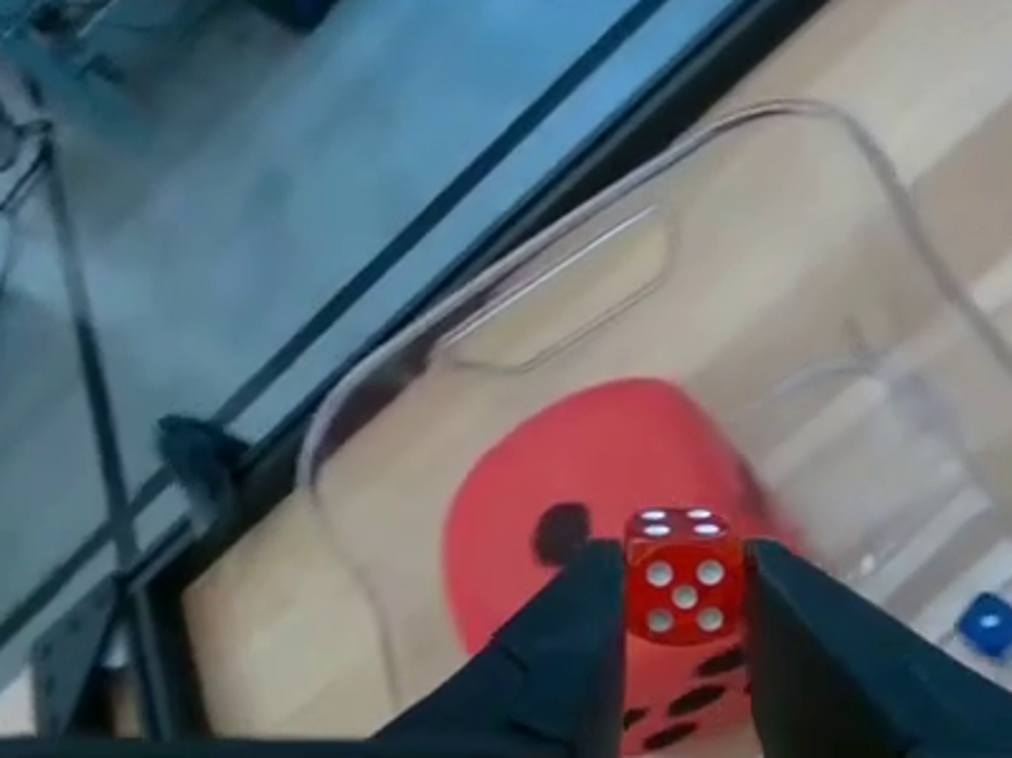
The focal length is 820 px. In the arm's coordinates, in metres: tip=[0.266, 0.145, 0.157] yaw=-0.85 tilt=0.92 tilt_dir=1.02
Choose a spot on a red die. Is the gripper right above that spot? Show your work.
Red die: pixel (681, 546)
Spot straight below the gripper: (672, 574)
Offset right in the image: about 0.003 m
Offset up in the image: about 0.001 m
Image right, in the arm's axes = (cos(yaw), sin(yaw)) = (cos(-0.85), sin(-0.85)) = (0.660, -0.751)
Image up, in the arm's axes = (-sin(yaw), cos(yaw)) = (0.751, 0.660)
Move = offset right * image right + offset up * image up = 0.003 * (0.660, -0.751) + 0.001 * (0.751, 0.660) = (0.003, -0.002) m
Target = tip + move = (0.266, 0.145) + (0.003, -0.002) = (0.269, 0.143) m
Length of the move = sqrt(0.003^2 + (-0.002)^2) = 0.004 m
Lined up (within 0.02 m)? 0.004 < 0.02, so yes
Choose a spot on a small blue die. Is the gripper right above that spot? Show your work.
Small blue die: pixel (990, 624)
Spot straight below the gripper: (672, 574)
Offset right in the image: about 0.047 m
Offset up in the image: about 0.026 m, after correcting for the viewing angle (in raw pixels, the point is below the landing spot)
Image right, in the arm's axes = (cos(yaw), sin(yaw)) = (cos(-0.85), sin(-0.85)) = (0.660, -0.751)
Image up, in the arm's axes = (-sin(yaw), cos(yaw)) = (0.751, 0.660)
Move = offset right * image right + offset up * image up = 0.047 * (0.660, -0.751) + 0.026 * (0.751, 0.660) = (0.051, -0.018) m
Target = tip + move = (0.266, 0.145) + (0.051, -0.018) = (0.317, 0.127) m
Length of the move = sqrt(0.051^2 + (-0.018)^2) = 0.054 m
Lined up (within 0.02 m)? 0.054 >= 0.02, so no
